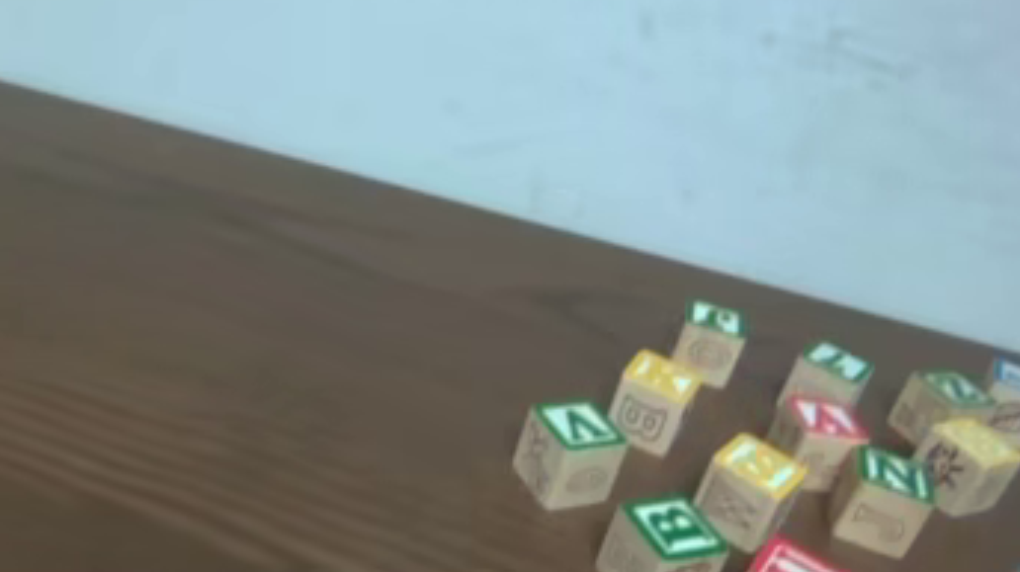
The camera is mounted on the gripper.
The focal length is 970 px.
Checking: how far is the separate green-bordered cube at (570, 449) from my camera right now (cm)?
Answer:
36.6 cm.
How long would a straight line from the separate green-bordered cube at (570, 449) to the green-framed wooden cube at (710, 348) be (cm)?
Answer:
14.6 cm.
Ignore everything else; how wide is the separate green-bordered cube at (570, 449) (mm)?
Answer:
42 mm.
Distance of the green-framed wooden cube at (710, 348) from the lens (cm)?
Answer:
47.4 cm.
